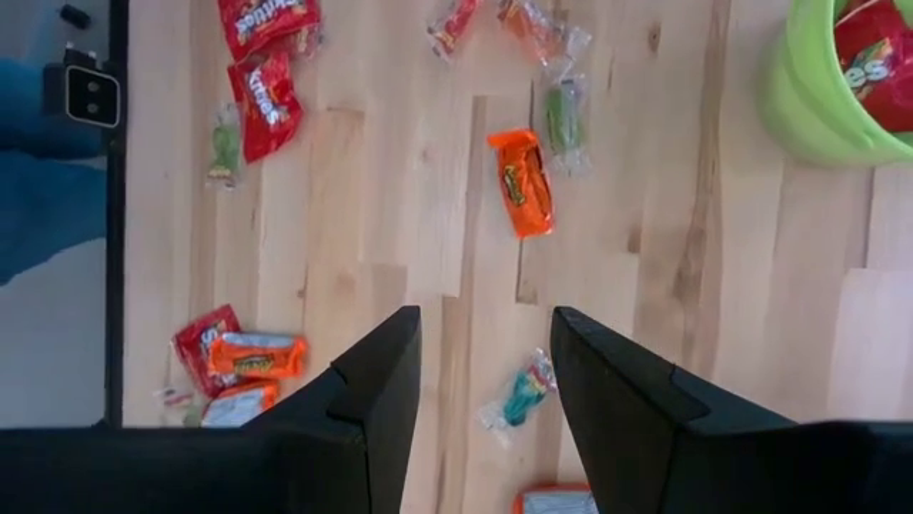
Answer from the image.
The TCP reaches the green cup after a tool-frame translation of 17.1 cm to the right, 3.9 cm up and 14.4 cm forward.
The left/right gap between the gripper fingers and the red candy packet at (261, 79) measures 16.6 cm to the left.
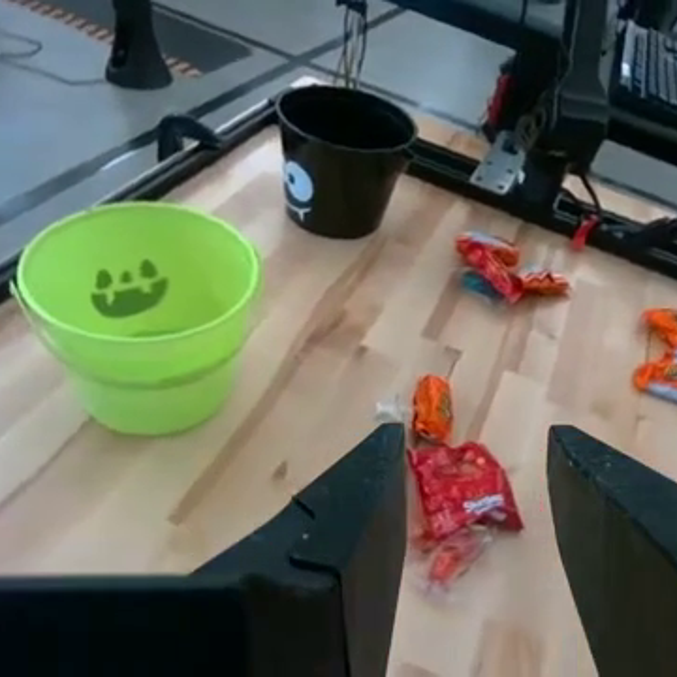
The left/right gap between the gripper fingers and the small orange packet at (433, 393) measures 0.4 cm to the left.
